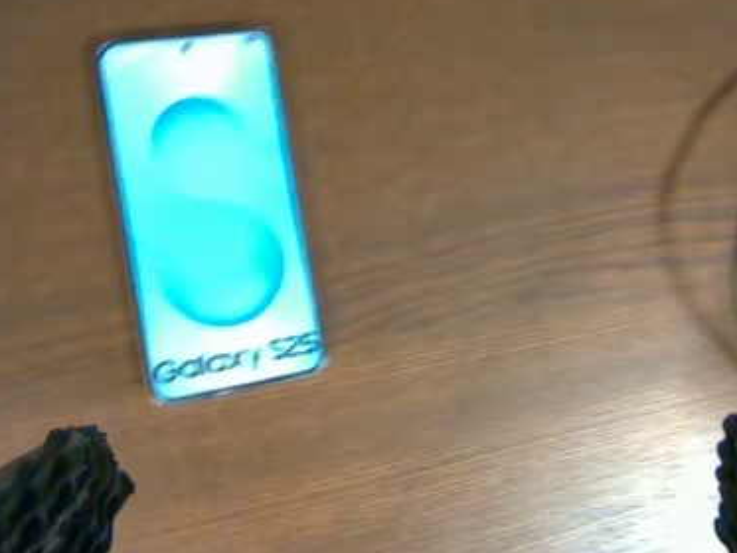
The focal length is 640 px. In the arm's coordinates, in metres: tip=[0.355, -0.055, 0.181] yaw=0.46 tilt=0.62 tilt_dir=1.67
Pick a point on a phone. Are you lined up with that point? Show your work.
Phone: pixel (192, 97)
Going straight down, the gripper lands at: (314, 363)
Gap right in the picture: about -0.055 m
Gap up in the picture: about 0.110 m
Picture right, in the arm's axes = (cos(yaw), sin(yaw)) = (cos(0.46), sin(0.46)) = (0.896, 0.444)
Picture up, in the arm's axes = (-sin(yaw), cos(yaw)) = (-0.444, 0.896)
Move = gap right * picture right + gap up * picture up = -0.055 * (0.896, 0.444) + 0.110 * (-0.444, 0.896) = (-0.098, 0.074) m
New position = tip + move = (0.355, -0.055) + (-0.098, 0.074) = (0.257, 0.019) m
Length of the move = sqrt((-0.098)^2 + 0.074^2) = 0.123 m
Lined up (within 0.02 m)? 0.123 >= 0.02, so no
